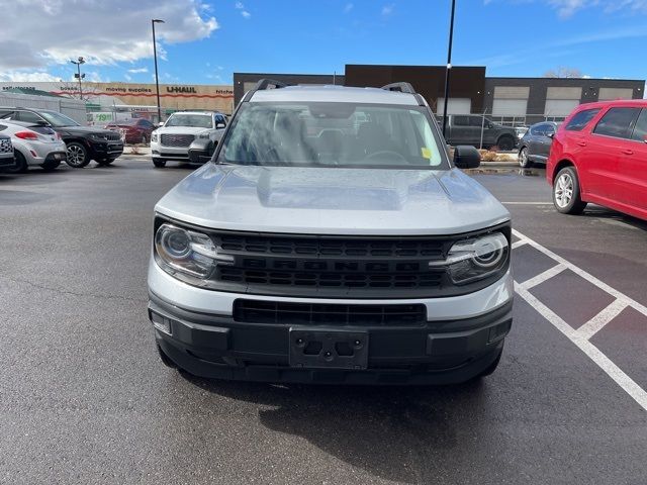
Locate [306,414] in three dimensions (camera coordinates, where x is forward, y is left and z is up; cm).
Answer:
(279, 9, -97)

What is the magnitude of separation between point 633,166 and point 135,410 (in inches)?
270

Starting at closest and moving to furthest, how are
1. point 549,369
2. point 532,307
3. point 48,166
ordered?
point 549,369 → point 532,307 → point 48,166

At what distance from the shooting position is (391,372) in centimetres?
239

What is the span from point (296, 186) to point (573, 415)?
2040 mm

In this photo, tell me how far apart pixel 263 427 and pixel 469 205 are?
1615 millimetres

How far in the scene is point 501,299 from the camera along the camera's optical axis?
247 centimetres

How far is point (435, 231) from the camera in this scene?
7.50 ft

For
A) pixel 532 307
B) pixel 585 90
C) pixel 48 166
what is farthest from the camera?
pixel 585 90

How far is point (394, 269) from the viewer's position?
2291 mm

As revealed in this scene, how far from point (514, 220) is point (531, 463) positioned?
21.4ft

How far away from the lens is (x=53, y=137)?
44.8 ft

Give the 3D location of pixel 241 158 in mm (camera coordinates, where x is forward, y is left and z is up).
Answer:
(3568, 591, 606)

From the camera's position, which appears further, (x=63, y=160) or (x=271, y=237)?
(x=63, y=160)

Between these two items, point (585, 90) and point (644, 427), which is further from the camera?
point (585, 90)

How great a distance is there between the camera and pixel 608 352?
142 inches

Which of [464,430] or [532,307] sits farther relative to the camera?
[532,307]

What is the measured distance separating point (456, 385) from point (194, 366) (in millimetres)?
1585

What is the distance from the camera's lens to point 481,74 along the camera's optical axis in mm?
45656

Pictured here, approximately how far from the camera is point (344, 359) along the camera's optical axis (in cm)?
228

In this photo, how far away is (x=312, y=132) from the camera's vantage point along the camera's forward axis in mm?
3771

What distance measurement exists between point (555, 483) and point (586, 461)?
27cm

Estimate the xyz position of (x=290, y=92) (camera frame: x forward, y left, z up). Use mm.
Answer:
(4297, 284, 1297)
